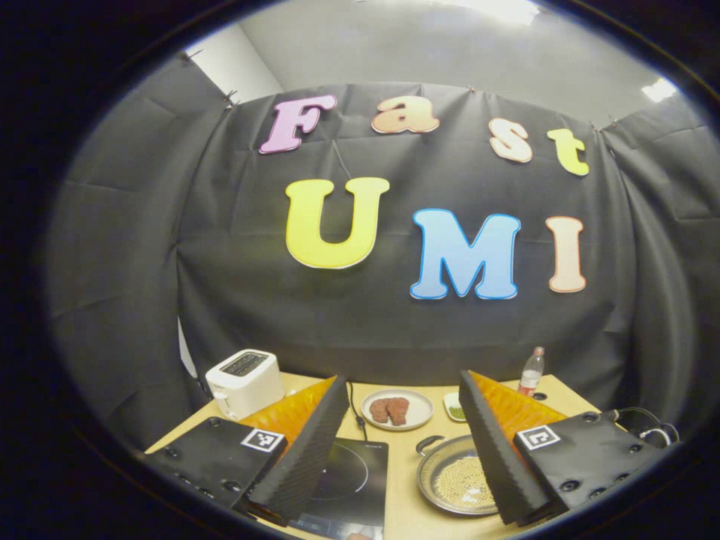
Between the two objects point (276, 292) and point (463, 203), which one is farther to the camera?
point (276, 292)

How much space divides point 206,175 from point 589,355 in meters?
1.955

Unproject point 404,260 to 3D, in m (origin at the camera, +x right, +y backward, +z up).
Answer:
(0.143, -0.762, 0.035)

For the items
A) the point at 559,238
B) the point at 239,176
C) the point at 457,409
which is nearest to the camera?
the point at 457,409

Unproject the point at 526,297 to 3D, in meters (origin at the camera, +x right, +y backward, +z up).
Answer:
(0.587, -0.695, -0.111)

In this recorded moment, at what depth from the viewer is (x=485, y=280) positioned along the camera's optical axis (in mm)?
726

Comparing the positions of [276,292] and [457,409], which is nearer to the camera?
[457,409]

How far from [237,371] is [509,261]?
94.5 centimetres

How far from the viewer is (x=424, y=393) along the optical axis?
0.717 meters

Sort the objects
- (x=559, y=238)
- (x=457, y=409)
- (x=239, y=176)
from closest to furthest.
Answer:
(x=457, y=409) < (x=559, y=238) < (x=239, y=176)

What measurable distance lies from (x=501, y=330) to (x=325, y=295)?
0.638 m

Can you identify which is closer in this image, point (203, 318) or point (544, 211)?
point (544, 211)

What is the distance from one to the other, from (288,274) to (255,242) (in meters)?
0.190

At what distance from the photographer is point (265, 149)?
81.9cm

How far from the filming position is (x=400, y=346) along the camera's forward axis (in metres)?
0.781

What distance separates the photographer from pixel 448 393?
696 millimetres

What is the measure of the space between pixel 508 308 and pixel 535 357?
0.232m

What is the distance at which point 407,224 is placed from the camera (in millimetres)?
755

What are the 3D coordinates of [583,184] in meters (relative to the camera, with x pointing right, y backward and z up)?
(0.930, -0.617, 0.434)

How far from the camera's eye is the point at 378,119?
2.523ft

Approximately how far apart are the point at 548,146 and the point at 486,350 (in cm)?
101.5

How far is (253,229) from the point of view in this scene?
819 millimetres

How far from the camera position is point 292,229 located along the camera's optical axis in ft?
2.618
